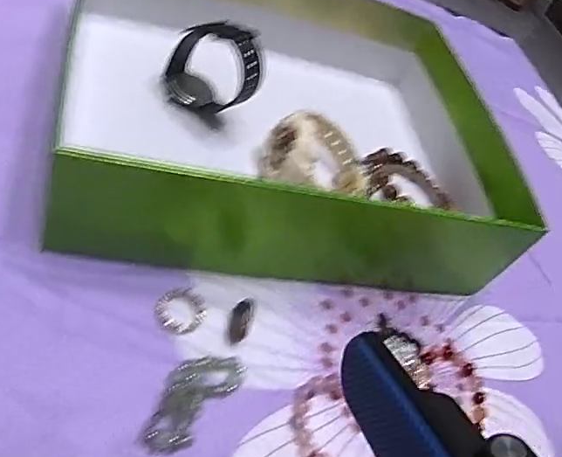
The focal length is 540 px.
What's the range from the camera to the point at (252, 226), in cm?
24cm

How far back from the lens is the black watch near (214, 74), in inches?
14in

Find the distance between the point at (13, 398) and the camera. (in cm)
19cm

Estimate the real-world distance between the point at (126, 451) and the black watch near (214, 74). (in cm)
26cm

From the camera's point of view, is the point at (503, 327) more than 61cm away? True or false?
false

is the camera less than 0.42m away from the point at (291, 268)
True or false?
true

